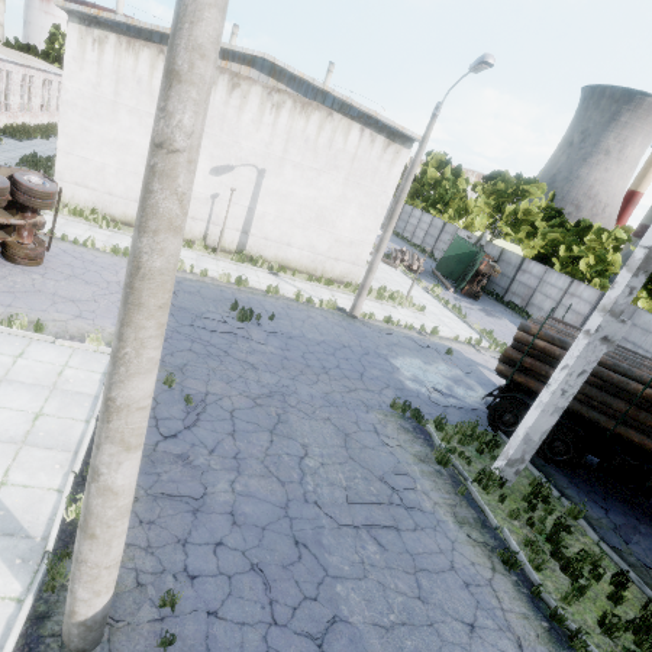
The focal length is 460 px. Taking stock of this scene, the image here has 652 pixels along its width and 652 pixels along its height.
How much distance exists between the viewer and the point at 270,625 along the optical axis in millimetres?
6210

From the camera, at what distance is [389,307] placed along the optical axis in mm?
26006

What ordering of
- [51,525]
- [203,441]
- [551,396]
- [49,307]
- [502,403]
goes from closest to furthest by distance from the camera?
1. [51,525]
2. [203,441]
3. [551,396]
4. [49,307]
5. [502,403]

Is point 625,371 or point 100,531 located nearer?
point 100,531

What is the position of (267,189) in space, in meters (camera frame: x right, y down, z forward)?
(-3.12, -6.78, 24.20)

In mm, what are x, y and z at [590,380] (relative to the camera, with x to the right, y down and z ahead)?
(7311, 1633, 13919)

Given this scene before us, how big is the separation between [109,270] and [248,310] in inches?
212

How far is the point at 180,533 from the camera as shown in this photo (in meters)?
7.07

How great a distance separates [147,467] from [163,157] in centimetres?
662

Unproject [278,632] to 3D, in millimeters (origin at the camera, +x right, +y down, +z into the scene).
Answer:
(-675, 4403, 6159)

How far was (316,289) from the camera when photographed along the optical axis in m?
24.5

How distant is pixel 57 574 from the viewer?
5560 millimetres

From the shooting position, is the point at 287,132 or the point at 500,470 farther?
the point at 287,132

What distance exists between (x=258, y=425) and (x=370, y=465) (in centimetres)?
285

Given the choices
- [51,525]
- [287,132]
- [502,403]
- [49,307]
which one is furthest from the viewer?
[287,132]

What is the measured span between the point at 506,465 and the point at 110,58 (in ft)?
72.9

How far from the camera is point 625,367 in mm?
13497

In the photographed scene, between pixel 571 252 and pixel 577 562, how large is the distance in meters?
32.7

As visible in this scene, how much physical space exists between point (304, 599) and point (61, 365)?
7.53 m

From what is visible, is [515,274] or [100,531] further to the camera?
[515,274]

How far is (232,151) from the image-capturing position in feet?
75.9

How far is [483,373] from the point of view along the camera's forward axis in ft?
68.9

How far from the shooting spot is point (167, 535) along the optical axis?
695 centimetres
